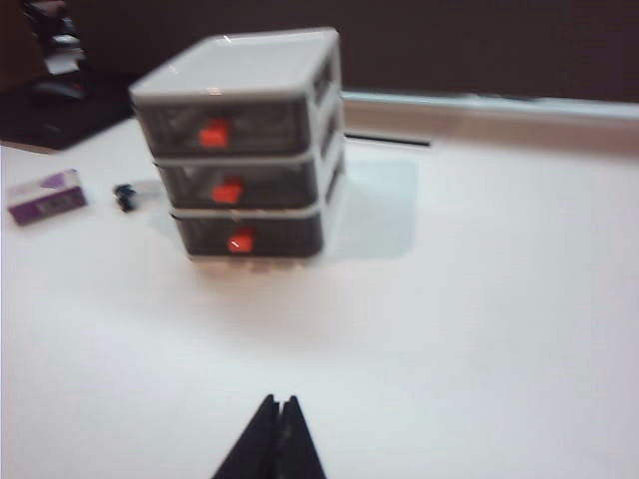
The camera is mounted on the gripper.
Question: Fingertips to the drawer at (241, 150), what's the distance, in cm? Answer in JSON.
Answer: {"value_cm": 26.8}

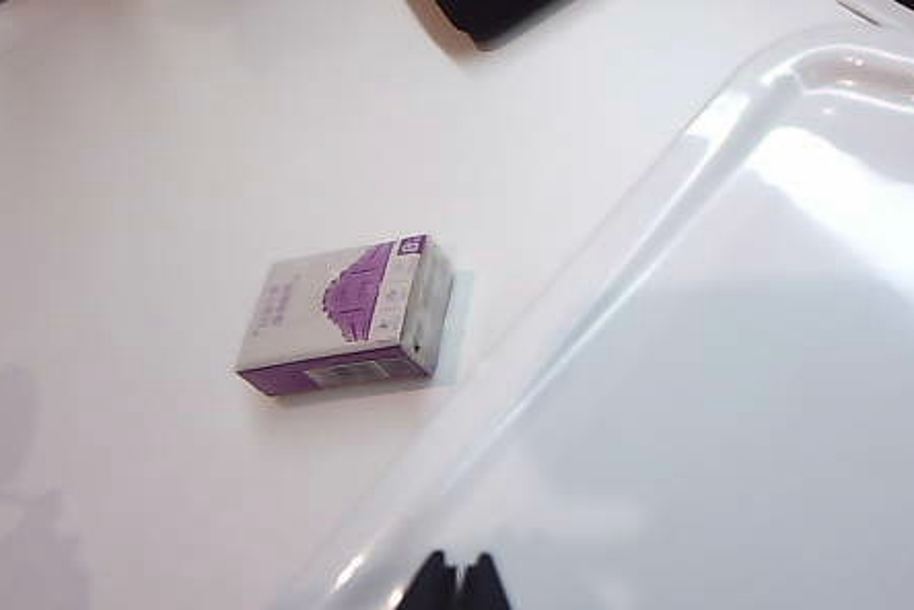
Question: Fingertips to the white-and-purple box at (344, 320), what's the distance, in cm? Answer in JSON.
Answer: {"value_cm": 26.6}

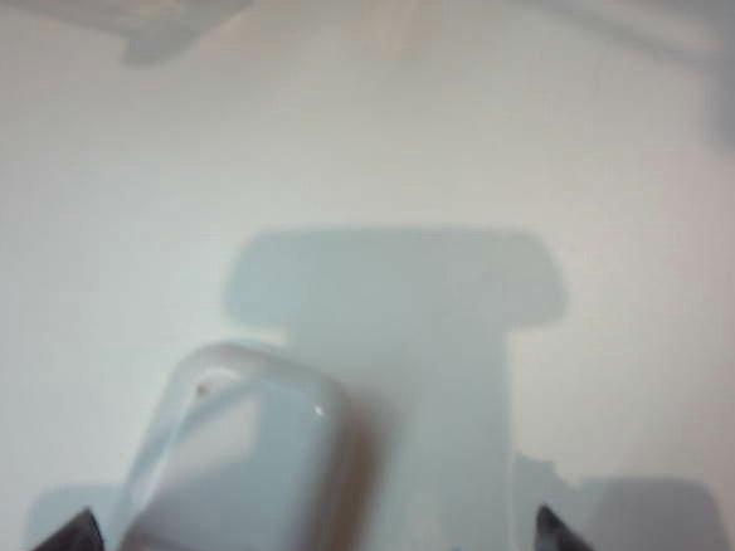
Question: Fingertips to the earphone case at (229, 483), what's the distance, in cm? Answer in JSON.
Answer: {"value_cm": 2.5}

